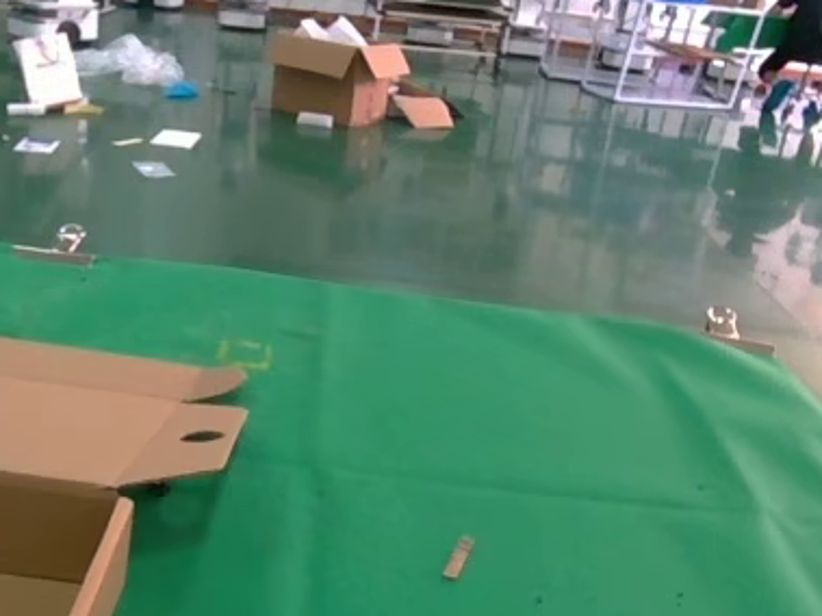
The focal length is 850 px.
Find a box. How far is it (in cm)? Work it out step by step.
Location: (339, 81)
Edge pixels: (273, 75), (390, 87)
Size in pixels = √((390 - 273)² + (87 - 75)²) = 118 px
True size ≈ 56.6 cm
Depth = focal length · true size / size in pixels = 850 · 56.6 / 118 = 407.7 cm
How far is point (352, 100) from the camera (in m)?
3.998
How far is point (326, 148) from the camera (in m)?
3.841
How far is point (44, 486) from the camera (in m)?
0.389
